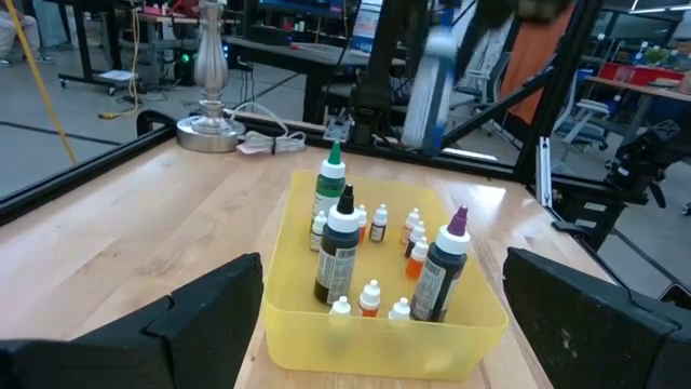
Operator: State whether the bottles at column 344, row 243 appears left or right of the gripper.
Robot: left
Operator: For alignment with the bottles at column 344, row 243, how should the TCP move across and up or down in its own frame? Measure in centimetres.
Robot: left: 1.3 cm, down: 8.3 cm
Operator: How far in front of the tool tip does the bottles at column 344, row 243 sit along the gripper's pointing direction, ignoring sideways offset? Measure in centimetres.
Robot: 17.2 cm
